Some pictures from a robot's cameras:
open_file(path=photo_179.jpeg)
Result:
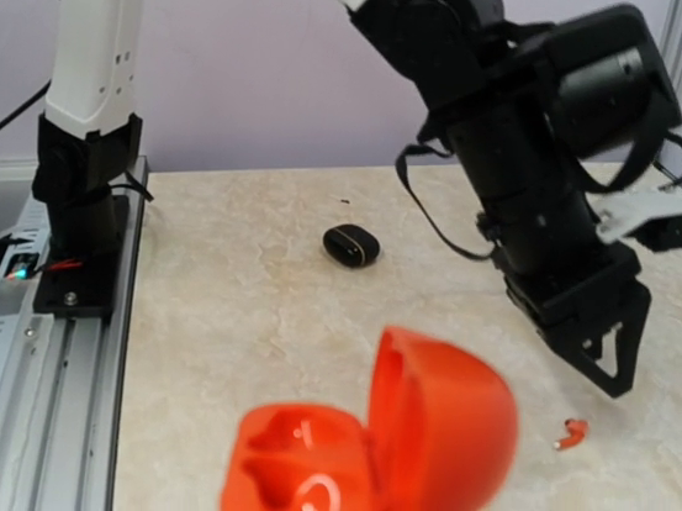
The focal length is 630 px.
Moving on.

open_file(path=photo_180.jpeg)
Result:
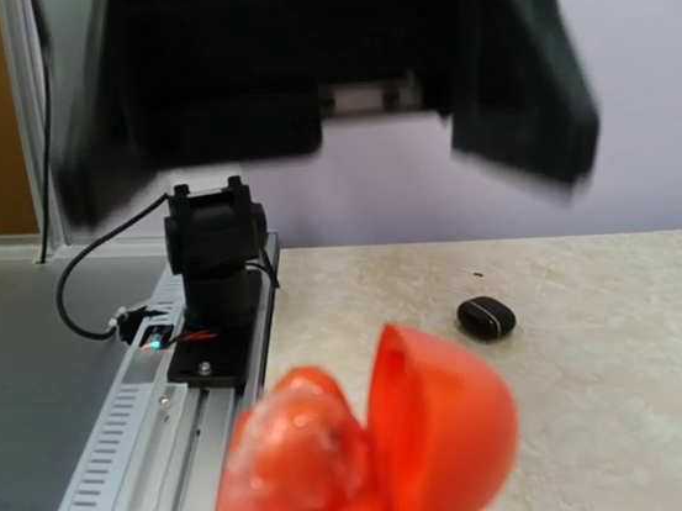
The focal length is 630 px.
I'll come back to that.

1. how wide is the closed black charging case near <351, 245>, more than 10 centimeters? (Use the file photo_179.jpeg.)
Nope.
